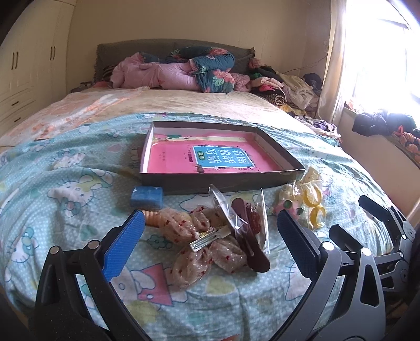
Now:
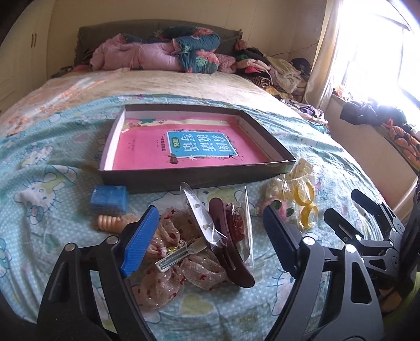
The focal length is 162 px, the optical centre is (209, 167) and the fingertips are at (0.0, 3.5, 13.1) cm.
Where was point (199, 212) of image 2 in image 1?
[225, 206]
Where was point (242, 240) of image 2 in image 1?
[259, 232]
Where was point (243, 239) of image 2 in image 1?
[260, 231]
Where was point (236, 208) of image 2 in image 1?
[254, 206]
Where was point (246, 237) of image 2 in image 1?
[263, 229]
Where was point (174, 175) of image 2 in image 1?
[203, 179]
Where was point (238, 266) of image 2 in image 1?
[257, 252]
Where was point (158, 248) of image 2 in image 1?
[192, 232]
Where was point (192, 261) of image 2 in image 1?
[219, 244]
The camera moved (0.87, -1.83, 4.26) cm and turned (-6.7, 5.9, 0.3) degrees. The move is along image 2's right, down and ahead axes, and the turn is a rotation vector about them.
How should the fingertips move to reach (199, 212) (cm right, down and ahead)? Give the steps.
Match in image 1: (225, 206)
Lens distortion: small
Corrected for the turn = (225, 206) rotated by (6.7, -5.9, -0.3) degrees = (208, 186)
Disparity in y = 186 - 212 = -26 px
Pixels from centre = 186 - 167 = 19 px
Depth = (focal length × move down - pixels from centre × move ahead) / disparity = (162 × (-1.83) - 19 × 4.26) / (-26) = (-296.46 - 80.94) / (-26) = -377.4 / (-26) = 14.5 cm
Right of the camera ≈ -1.0 cm
Down from the camera ≈ 4.2 cm
From the fingertips = (right, down, depth) - fingertips = (-1.0, 4.2, 14.5) - (0.0, 3.5, 13.1) = (-1.0, 0.7, 1.4) cm
Between the fingers? maybe
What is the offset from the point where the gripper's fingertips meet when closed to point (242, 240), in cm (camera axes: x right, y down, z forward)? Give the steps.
Match in image 1: (259, 232)
Lens distortion: small
Corrected for the turn = (259, 232) rotated by (6.7, -5.9, -0.3) degrees = (240, 209)
Disparity in y = 209 - 240 = -31 px
Pixels from centre = 209 - 167 = 42 px
Depth = (focal length × move down - pixels from centre × move ahead) / disparity = (162 × (-1.83) - 42 × 4.26) / (-31) = (-296.46 - 178.92) / (-31) = -475.38 / (-31) = 15.3 cm
Right of the camera ≈ 3.4 cm
Down from the camera ≈ 7.7 cm
From the fingertips = (right, down, depth) - fingertips = (3.4, 7.7, 15.3) - (0.0, 3.5, 13.1) = (3.4, 4.2, 2.2) cm
Between the fingers? no
